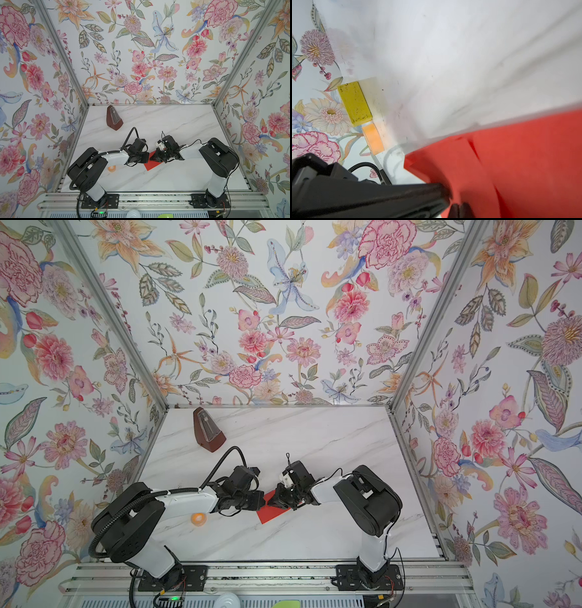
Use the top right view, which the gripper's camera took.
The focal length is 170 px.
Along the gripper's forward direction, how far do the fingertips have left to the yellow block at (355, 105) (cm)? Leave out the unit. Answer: 18.2
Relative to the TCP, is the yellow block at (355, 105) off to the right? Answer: no
